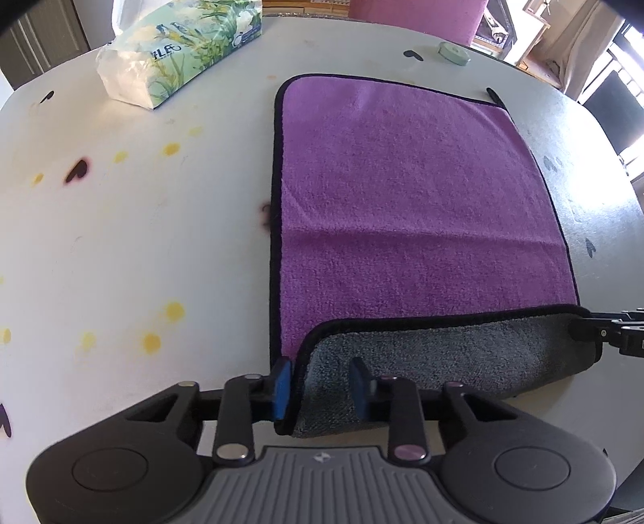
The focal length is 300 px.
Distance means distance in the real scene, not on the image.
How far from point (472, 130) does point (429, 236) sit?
0.508ft

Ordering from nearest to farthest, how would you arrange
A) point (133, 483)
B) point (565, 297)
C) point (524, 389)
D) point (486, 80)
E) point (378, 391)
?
point (133, 483) → point (378, 391) → point (524, 389) → point (565, 297) → point (486, 80)

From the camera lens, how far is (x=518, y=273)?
214 mm

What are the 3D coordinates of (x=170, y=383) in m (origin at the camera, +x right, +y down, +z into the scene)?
(-0.094, 0.055, 0.165)

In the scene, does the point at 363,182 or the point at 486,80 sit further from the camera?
the point at 486,80

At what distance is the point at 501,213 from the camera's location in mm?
227

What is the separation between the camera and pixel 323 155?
0.214 m

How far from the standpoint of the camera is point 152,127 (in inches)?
8.19

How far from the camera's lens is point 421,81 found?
0.881 feet

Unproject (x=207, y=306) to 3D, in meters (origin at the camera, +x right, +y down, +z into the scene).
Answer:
(-0.071, 0.008, 0.180)

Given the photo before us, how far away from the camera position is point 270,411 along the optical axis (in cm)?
9.5

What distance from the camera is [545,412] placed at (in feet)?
0.627

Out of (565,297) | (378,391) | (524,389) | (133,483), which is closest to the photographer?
(133,483)

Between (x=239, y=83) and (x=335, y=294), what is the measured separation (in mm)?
227

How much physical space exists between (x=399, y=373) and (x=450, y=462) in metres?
0.115

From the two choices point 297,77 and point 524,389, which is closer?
point 524,389

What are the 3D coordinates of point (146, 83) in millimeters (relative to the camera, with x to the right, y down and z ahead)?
(-150, -181, 178)

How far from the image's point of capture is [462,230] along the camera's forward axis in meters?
0.214

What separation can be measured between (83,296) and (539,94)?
2.217 feet

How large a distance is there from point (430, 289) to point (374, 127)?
0.148 meters

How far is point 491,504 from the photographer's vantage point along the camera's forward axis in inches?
1.55

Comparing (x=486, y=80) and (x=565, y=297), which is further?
(x=486, y=80)

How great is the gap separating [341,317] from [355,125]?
0.165 meters
